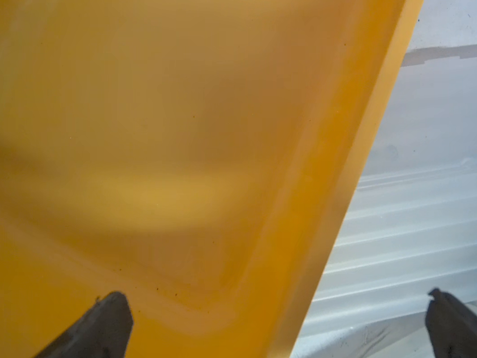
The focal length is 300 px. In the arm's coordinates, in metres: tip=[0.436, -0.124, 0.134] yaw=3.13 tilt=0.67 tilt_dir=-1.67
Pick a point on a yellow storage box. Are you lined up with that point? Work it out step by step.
Yellow storage box: pixel (140, 83)
Spot straight below the gripper: (280, 288)
Gap right in the image ≈ -0.092 m
Gap up in the image ≈ 0.107 m
Image right, in the arm's axes = (cos(yaw), sin(yaw)) = (cos(3.13), sin(3.13)) = (-1.000, 0.012)
Image up, in the arm's axes = (-sin(yaw), cos(yaw)) = (-0.012, -1.000)
Move = gap right × image right + gap up × image up = -0.092 × (-1.000, 0.012) + 0.107 × (-0.012, -1.000) = (0.091, -0.108) m
New position = tip + move = (0.436, -0.124) + (0.091, -0.108) = (0.527, -0.232) m
Length of the move = √(0.091² + (-0.108)²) = 0.141 m
Lined up (within 0.02 m)? 0.141 ≥ 0.02, so no
